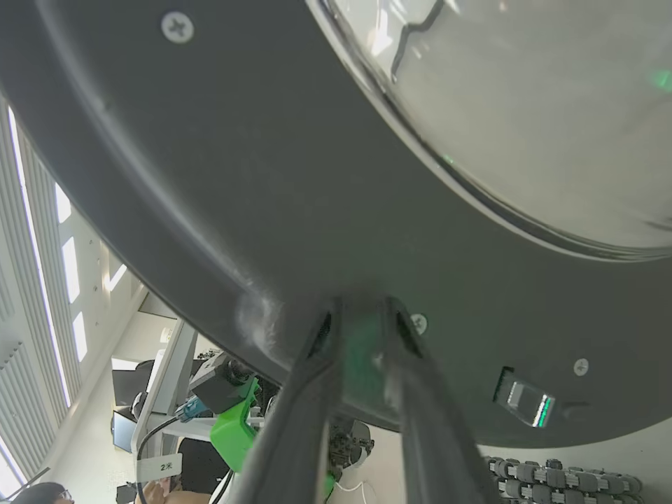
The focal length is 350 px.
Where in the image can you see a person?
(46, 493)

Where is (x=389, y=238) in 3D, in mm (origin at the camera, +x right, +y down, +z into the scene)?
(17, -4, 110)

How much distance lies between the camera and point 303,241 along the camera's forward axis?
0.106m

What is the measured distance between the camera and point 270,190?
103 mm

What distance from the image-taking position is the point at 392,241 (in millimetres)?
110

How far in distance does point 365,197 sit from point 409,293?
0.115 feet

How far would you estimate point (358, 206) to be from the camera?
0.353 ft

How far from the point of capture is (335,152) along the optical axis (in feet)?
0.349

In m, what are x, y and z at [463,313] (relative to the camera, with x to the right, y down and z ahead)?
(0.045, 0.022, 0.119)

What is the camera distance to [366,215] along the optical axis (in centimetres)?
10.8

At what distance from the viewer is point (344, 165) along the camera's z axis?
0.107 metres

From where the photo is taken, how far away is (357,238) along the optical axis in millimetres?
108
